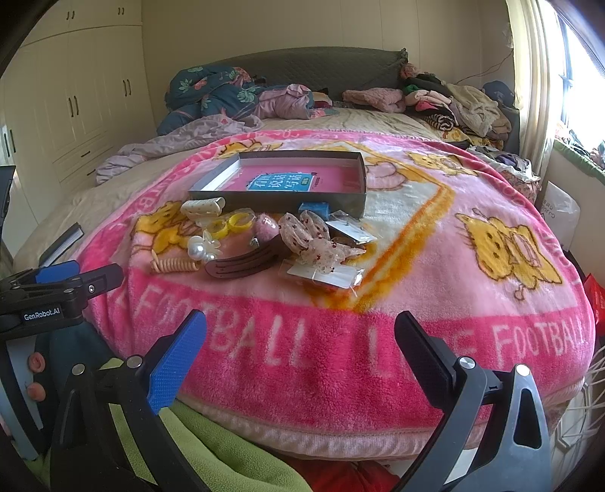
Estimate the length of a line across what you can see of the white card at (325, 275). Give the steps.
Physical span ≈ 7.9 cm
Edge pixels: (287, 272), (360, 278)
Span in pixels = √((360 - 287)² + (278 - 272)²) = 73 px
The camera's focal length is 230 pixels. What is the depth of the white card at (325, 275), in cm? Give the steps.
Distance = focal length × physical span / span in pixels = 230 × 7.9 / 73 = 24.9 cm
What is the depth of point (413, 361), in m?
0.08
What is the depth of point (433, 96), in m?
1.21
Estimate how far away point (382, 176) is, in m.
0.46
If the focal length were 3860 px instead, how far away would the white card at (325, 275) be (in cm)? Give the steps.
Distance = focal length × physical span / span in pixels = 3860 × 7.9 / 73 = 417.7 cm
